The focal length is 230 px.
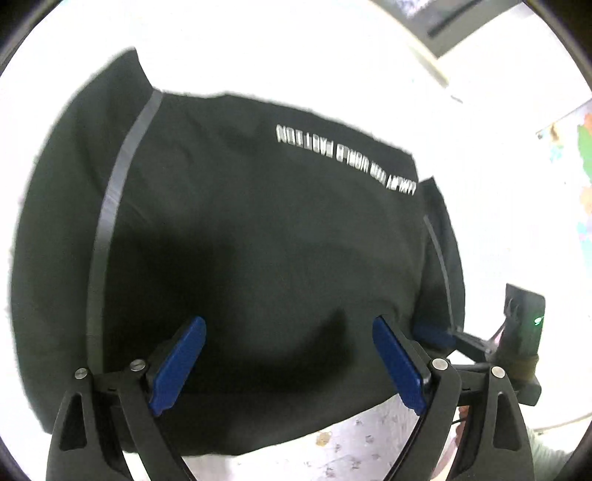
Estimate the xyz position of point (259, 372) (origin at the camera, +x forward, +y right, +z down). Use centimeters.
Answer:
(14.1, -2.2, 8.2)

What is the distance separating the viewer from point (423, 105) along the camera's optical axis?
520 millimetres

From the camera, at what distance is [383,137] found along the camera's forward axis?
1.310 feet

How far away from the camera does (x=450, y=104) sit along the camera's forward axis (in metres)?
0.57

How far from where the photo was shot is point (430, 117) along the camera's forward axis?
51.2cm

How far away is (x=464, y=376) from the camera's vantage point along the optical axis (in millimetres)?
136

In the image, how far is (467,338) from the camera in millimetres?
209

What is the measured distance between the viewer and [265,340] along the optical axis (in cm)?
15.0

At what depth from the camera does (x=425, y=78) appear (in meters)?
0.60

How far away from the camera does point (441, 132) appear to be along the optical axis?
1.668 ft
